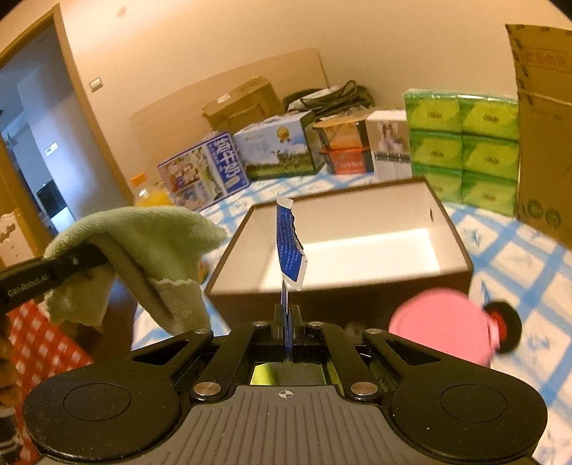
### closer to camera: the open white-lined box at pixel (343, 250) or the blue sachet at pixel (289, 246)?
blue sachet

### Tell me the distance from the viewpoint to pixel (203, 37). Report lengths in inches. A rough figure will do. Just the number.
50

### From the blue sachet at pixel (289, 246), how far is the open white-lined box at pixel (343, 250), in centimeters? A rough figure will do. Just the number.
40

